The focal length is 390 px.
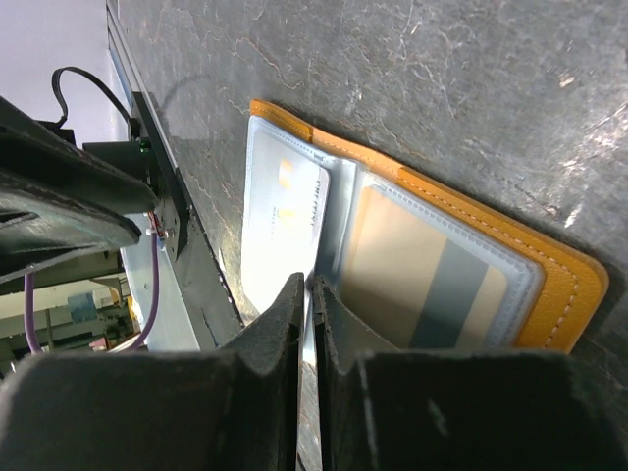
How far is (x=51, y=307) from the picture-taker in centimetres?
441.4

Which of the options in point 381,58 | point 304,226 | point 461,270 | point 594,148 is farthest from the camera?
point 304,226

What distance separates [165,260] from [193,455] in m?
0.435

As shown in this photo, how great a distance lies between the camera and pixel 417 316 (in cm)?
11.1

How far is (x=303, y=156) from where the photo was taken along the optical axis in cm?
14.0

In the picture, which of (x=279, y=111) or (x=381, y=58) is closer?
(x=381, y=58)

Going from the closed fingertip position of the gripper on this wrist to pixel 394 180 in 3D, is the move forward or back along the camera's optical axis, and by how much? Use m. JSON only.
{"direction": "back", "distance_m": 0.035}

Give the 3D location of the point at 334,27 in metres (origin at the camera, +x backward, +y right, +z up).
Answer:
(-0.132, 0.008, 0.072)

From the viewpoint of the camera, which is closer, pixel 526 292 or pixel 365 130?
pixel 526 292

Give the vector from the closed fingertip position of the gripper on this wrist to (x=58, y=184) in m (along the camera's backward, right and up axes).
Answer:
(-0.002, -0.099, 0.038)

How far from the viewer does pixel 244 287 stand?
21.7cm

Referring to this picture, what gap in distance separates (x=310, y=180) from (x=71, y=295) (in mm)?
5291

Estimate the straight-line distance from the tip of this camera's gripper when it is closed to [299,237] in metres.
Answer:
0.018

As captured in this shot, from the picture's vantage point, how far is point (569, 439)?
3.0cm

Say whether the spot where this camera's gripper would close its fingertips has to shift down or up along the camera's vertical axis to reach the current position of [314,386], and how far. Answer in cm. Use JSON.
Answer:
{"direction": "down", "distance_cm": 5.5}

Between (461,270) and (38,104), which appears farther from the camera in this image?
(38,104)

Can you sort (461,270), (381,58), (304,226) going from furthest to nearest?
(304,226) > (381,58) > (461,270)

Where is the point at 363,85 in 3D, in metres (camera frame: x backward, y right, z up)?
(-0.124, 0.017, 0.049)

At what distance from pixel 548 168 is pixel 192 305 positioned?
33.0 centimetres

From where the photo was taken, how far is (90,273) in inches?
181.80

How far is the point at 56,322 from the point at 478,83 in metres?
5.287

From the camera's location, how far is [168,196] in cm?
34.5

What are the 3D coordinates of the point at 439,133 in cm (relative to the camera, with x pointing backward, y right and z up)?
(-10.3, 3.4, 2.8)

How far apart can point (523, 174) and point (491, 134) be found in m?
0.012

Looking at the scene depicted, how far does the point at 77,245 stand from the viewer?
0.156m

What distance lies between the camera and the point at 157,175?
1.206ft
